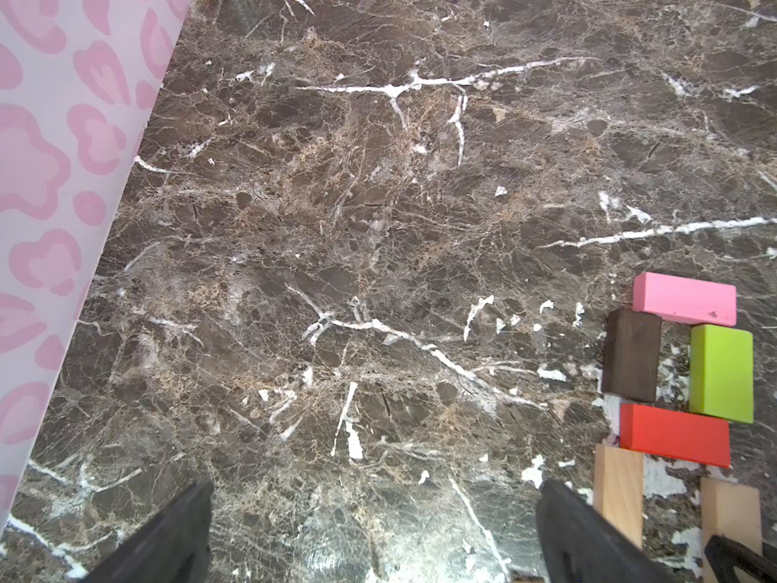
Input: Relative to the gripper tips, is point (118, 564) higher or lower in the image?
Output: Lower
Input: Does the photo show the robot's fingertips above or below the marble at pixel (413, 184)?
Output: Below
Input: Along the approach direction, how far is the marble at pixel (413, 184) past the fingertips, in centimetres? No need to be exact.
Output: 27
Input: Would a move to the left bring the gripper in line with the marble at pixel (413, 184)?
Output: No
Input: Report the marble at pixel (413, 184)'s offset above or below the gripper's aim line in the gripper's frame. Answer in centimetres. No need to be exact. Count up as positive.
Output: 4
